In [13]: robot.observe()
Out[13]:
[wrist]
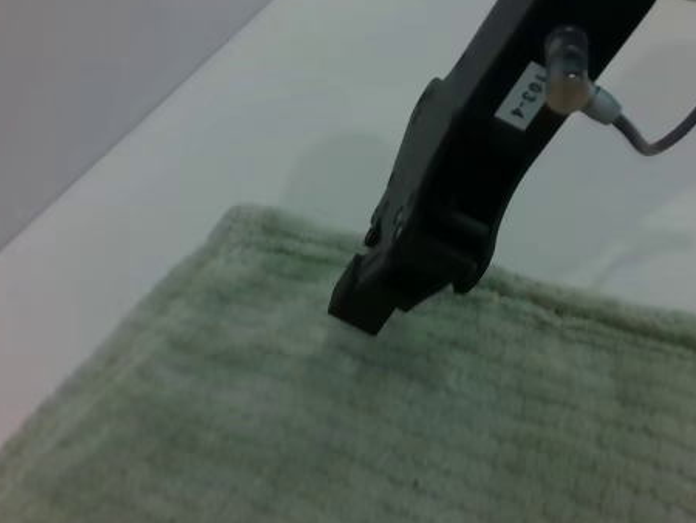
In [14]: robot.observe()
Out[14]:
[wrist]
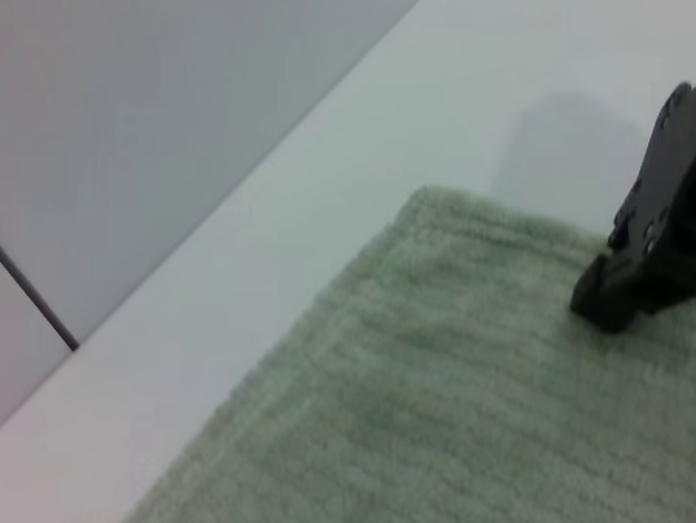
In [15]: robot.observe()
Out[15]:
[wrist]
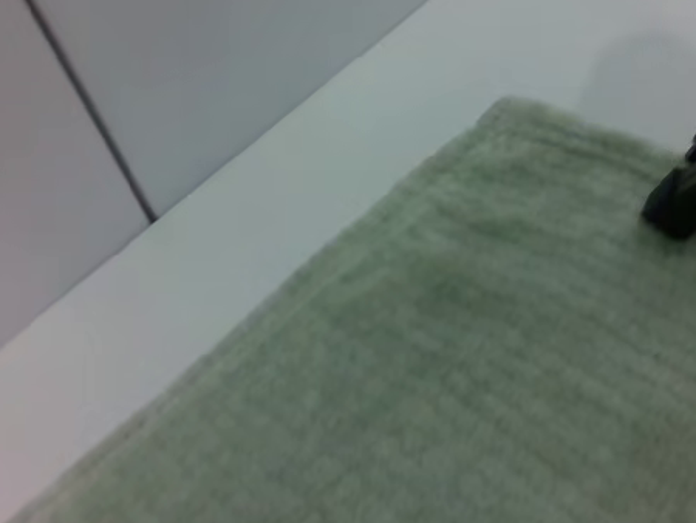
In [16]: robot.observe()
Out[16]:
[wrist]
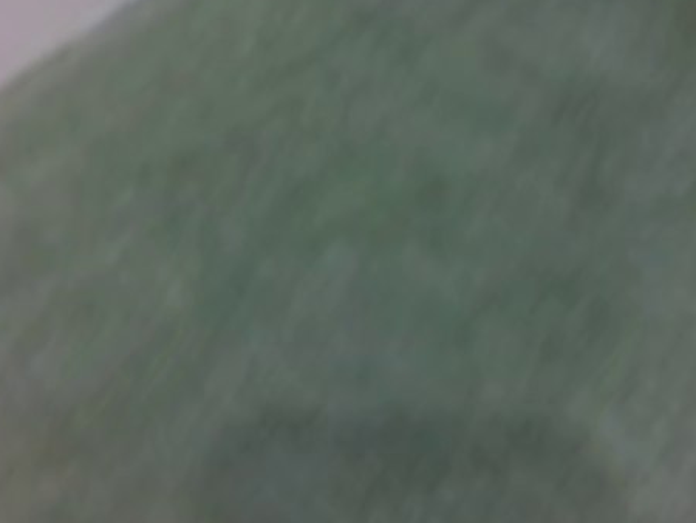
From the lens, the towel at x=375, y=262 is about 28.6 cm away.
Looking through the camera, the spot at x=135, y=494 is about 26.3 cm away.
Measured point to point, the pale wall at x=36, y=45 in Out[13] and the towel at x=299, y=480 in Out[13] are 22.9 cm apart.
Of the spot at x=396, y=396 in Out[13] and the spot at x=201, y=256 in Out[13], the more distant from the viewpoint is the spot at x=201, y=256 in Out[13].
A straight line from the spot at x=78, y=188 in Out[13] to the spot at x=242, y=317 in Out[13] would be 14.0 cm long.
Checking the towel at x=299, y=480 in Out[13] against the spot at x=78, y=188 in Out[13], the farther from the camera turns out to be the spot at x=78, y=188 in Out[13].
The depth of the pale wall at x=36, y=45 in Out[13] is 40.5 cm.
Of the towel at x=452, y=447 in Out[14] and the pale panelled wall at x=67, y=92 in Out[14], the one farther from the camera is the pale panelled wall.
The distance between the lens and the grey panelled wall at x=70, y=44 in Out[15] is 38.2 cm.
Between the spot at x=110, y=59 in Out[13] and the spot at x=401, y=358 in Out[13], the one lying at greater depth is the spot at x=110, y=59 in Out[13].
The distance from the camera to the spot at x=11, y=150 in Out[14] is 36.5 cm.
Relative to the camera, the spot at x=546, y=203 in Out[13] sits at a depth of 37.3 cm.
